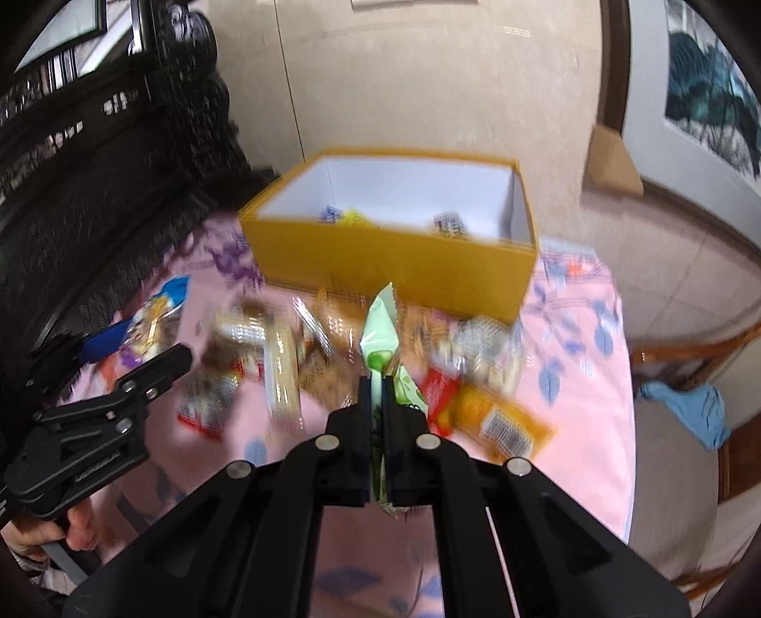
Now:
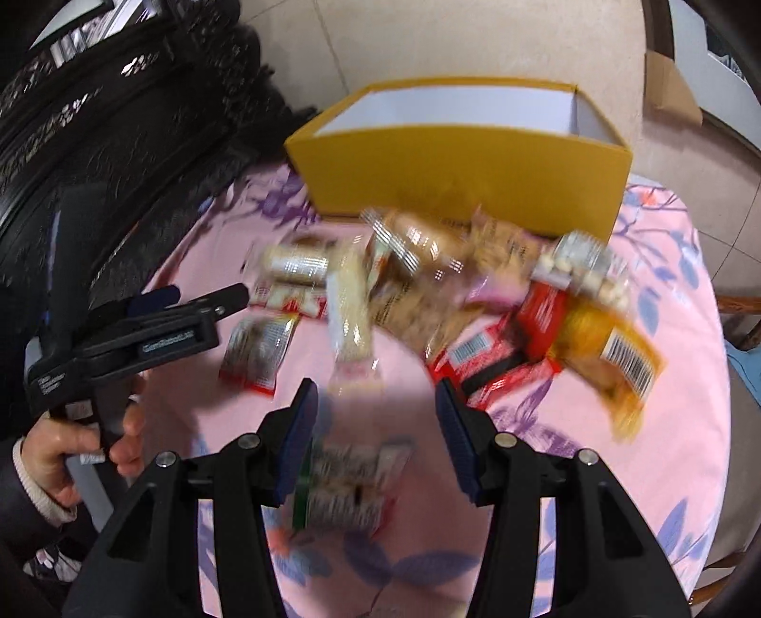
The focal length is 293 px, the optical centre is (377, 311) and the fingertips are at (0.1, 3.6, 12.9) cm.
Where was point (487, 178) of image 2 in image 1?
[406, 269]
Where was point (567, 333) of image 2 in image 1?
[457, 406]
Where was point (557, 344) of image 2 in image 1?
[450, 413]
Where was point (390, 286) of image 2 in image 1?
[316, 357]
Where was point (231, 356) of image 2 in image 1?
[188, 403]
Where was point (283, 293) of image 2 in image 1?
[230, 352]
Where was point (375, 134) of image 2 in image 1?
[310, 227]
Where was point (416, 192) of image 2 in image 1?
[344, 276]
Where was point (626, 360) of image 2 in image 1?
[502, 434]
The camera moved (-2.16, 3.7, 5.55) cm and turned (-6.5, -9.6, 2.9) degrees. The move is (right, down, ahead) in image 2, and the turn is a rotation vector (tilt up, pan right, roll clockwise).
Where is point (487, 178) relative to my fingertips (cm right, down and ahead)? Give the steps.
In image 1: (406, 269)
Lens distortion: too large to triangulate
Estimated depth ≈ 21.5 cm
Right of the camera ≈ 9.2 cm
Down from the camera ≈ -11.1 cm
From the fingertips = (right, down, depth) − fingertips = (9.2, -11.1, 21.5) − (0.1, 3.6, 12.9) = (9.1, -14.7, 8.6) cm
Is that point where the fingertips would close? no
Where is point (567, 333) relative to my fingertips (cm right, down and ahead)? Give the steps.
In image 1: (457, 406)
Lens distortion: too large to triangulate
Estimated depth ≈ 16.2 cm
Right of the camera ≈ 12.4 cm
Down from the camera ≈ 1.4 cm
From the fingertips = (right, down, depth) − fingertips = (12.4, 1.4, 16.2) − (0.1, 3.6, 12.9) = (12.3, -2.2, 3.3) cm
Is that point where the fingertips would close? no
